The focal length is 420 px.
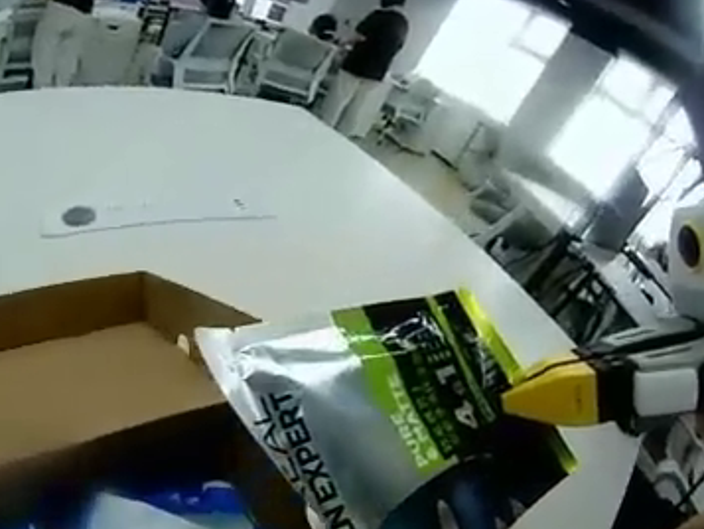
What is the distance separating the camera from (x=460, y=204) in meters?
3.796

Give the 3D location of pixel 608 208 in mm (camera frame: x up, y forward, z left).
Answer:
(162, 832, -587)

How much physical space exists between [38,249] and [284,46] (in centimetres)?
293.7

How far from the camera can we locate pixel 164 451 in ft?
0.556

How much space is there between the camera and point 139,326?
0.916ft

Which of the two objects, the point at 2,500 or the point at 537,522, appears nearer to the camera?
the point at 2,500

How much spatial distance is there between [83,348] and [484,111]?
4.891m

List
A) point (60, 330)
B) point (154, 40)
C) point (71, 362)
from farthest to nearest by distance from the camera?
point (154, 40) → point (60, 330) → point (71, 362)

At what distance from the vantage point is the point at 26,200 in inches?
14.61

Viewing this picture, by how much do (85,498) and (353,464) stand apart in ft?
0.429

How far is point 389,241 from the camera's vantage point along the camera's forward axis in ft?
2.087

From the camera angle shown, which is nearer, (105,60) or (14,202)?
(14,202)

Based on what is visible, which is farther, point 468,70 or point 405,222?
point 468,70

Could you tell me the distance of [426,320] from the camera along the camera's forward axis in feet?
0.635

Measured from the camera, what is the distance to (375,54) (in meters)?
3.054

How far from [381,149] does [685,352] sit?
4224 mm

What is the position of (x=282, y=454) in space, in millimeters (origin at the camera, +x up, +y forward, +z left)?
(-57, 114, 21)

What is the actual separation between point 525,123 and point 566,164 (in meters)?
0.646

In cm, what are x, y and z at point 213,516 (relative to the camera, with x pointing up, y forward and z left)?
(-11.8, 16.5, 6.8)

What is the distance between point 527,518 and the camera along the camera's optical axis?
0.309 metres

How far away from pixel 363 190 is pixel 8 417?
27.19 inches

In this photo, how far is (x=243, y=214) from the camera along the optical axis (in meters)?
0.520

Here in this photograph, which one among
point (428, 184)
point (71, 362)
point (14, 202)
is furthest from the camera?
point (428, 184)
